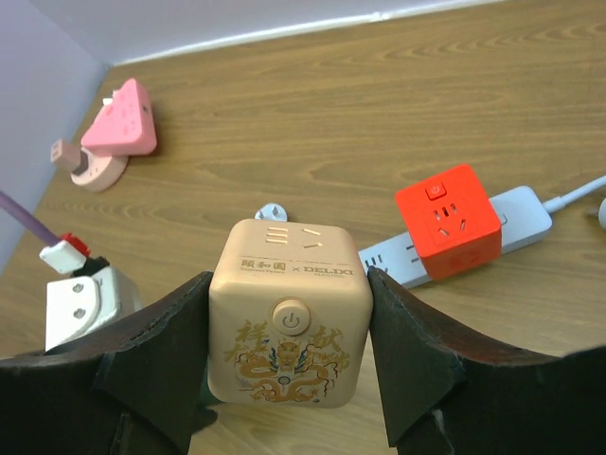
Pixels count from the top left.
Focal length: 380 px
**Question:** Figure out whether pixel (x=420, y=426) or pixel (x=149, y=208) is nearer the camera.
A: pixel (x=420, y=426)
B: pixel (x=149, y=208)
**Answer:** A: pixel (x=420, y=426)

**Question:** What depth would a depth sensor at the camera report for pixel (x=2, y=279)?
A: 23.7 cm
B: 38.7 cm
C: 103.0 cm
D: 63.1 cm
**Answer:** D: 63.1 cm

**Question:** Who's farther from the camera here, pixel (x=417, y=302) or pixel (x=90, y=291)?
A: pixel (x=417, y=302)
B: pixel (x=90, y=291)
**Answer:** B: pixel (x=90, y=291)

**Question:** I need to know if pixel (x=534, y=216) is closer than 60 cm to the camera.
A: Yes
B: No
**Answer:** A: Yes

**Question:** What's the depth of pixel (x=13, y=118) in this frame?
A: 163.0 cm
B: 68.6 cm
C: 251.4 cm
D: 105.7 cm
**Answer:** B: 68.6 cm

